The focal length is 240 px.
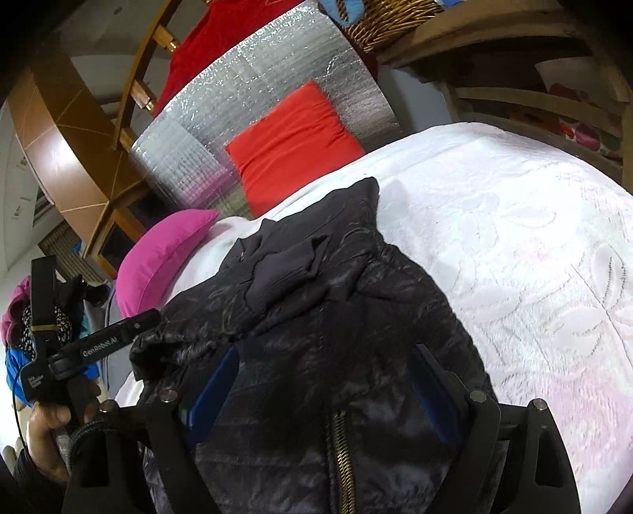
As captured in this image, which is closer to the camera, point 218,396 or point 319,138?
point 218,396

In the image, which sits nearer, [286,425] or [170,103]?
[286,425]

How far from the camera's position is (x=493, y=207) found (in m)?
0.202

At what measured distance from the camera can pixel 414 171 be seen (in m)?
0.346

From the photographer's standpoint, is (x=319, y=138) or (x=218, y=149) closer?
(x=319, y=138)

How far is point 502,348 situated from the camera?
0.124 m

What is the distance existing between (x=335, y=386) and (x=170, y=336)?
23.9cm

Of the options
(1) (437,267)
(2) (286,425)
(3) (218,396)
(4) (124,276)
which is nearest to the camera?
(3) (218,396)

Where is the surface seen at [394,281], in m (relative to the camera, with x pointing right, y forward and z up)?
(0.060, 0.190, -0.002)

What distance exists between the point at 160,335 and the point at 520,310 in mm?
398

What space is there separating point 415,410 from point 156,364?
16.12 inches

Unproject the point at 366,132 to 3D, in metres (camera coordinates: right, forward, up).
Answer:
(0.173, 0.765, 0.543)

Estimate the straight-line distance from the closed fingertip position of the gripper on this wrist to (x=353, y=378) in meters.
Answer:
0.048

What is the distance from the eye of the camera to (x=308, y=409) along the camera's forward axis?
161mm

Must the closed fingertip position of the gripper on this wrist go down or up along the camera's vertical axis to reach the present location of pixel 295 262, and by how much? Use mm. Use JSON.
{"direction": "up", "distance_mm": 53}

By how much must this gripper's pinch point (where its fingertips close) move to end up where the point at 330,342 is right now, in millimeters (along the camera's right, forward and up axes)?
(8, 61, -14)

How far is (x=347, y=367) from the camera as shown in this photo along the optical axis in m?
0.166

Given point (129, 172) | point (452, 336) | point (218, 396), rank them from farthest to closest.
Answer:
point (129, 172)
point (452, 336)
point (218, 396)

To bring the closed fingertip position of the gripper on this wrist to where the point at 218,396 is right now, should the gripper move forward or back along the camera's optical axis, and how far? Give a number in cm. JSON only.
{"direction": "back", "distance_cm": 4.5}

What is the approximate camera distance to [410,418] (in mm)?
115

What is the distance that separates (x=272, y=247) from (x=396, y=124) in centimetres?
71.1

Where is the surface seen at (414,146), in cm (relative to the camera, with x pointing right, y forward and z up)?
(20.1, 43.0, 28.1)

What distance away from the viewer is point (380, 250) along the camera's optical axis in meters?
0.217

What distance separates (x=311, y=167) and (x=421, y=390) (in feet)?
2.206

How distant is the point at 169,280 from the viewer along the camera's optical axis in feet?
1.875

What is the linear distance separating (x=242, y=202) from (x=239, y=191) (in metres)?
0.057

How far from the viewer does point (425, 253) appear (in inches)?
8.89
